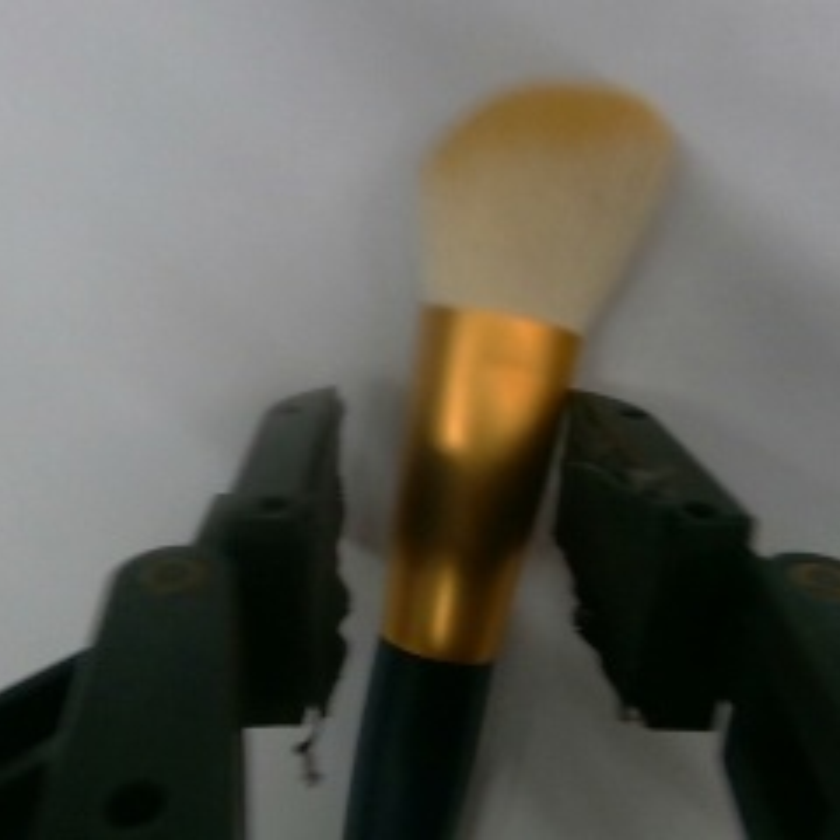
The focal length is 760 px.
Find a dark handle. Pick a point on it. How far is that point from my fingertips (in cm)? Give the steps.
Where the fingertips would meet: pixel (436, 478), depth ≈ 11.2 cm
Dark handle: pixel (425, 694), depth ≈ 8.7 cm
Ahead = object depth - fingertip depth = 8.7 - 11.2 = -2.5 cm
Right of the fingertips ≈ -0.3 cm
Down from the fingertips ≈ 2.3 cm
Total distance = √(ahead² + right² + down²) = √((-2.5)² + (-0.3)² + 2.3²) = 3.4 cm
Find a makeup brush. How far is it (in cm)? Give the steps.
Pixel: (544, 173)
Edges: (357, 755), (573, 86)
Apparent size = √((573 - 357)² + (755 - 86)²) = 703 px
Real size ≈ 9.3 cm
Distance = focal length × real size / apparent size = 760 × 9.3 / 703 = 10.1 cm
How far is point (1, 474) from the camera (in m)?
0.12
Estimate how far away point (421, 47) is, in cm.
10.9
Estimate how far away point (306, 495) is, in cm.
7.3
